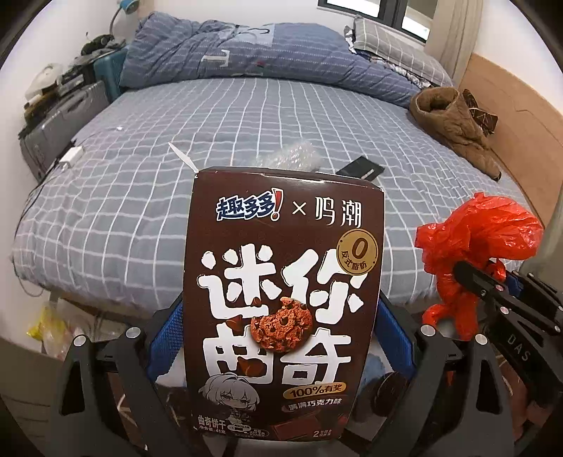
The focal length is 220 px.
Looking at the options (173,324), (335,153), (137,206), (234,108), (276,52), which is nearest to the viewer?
(173,324)

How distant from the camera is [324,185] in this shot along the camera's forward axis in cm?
8.2

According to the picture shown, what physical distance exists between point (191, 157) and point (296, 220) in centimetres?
28.2

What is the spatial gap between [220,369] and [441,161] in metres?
0.526

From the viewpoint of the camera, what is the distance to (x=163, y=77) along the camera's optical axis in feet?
1.724

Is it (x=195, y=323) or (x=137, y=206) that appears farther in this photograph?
(x=137, y=206)

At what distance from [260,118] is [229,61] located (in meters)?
0.354

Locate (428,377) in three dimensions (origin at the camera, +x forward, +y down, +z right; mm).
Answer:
(42, 43, 44)

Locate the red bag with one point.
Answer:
(478,239)

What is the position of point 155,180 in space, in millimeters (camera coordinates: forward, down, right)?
(269, -73, -180)

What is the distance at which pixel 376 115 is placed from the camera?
44.7cm

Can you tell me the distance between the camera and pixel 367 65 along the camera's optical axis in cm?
49.9

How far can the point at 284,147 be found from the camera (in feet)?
1.057

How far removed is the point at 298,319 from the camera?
0.256 feet

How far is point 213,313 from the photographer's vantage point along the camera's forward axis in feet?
0.255

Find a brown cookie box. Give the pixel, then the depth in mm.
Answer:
[281, 299], 79 mm

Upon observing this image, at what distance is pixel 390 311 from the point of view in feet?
0.263

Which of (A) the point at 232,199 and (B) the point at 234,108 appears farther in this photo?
(B) the point at 234,108

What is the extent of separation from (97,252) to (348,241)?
0.956 feet
